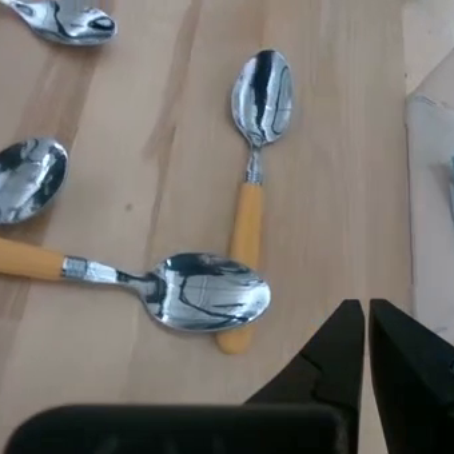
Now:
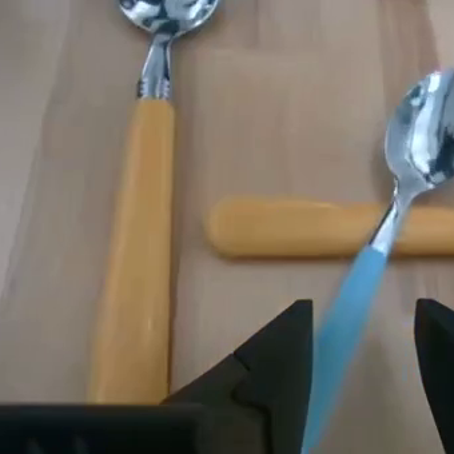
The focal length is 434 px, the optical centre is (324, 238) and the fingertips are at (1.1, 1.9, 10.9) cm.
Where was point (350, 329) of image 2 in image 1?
out of view
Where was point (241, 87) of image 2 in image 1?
out of view
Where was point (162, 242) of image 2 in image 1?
out of view
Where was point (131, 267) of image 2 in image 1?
out of view
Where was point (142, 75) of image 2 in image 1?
out of view
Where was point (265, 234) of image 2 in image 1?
out of view
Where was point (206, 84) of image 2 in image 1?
out of view
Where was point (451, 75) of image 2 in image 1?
[52, 144]
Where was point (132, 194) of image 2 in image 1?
out of view
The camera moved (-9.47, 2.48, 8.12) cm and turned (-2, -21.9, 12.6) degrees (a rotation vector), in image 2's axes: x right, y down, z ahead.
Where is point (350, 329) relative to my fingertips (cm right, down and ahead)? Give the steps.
Same point in image 1: out of view, so can't triangulate
Depth by eye ≈ 12.8 cm
Right of the camera = (x − centre x) × depth ÷ focal length = (350 − 324) × 12.8 ÷ 434 = 0.8 cm
Down from the camera = (y − centre y) × depth ÷ focal length = (329 − 238) × 12.8 ÷ 434 = 2.7 cm
From the fingertips = (right, down, depth) − fingertips = (0.8, 2.7, 12.8) − (1.1, 1.9, 10.9) = (-0.3, 0.8, 1.9) cm
Between the fingers? maybe
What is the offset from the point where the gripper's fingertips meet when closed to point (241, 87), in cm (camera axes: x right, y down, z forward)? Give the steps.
Same point in image 1: out of view, so can't triangulate
Depth by eye ≈ 16.0 cm
Right of the camera = (x − centre x) × depth ÷ focal length = (241 − 324) × 16.0 ÷ 434 = -3.1 cm
Down from the camera = (y − centre y) × depth ÷ focal length = (87 − 238) × 16.0 ÷ 434 = -5.6 cm
From the fingertips = (right, down, depth) − fingertips = (-3.1, -5.6, 16.0) − (1.1, 1.9, 10.9) = (-4.2, -7.5, 5.1) cm
Between the fingers? no
